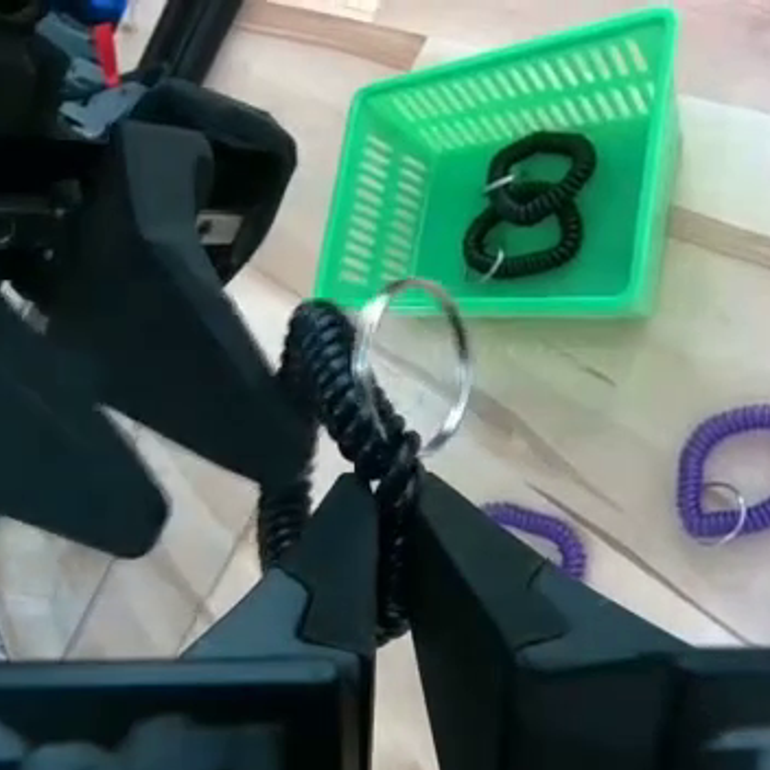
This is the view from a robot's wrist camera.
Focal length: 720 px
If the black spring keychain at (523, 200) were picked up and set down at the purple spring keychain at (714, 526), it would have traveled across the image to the right.
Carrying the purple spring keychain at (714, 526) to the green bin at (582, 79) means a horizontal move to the left in the frame.
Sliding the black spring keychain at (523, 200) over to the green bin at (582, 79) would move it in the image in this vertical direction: up.
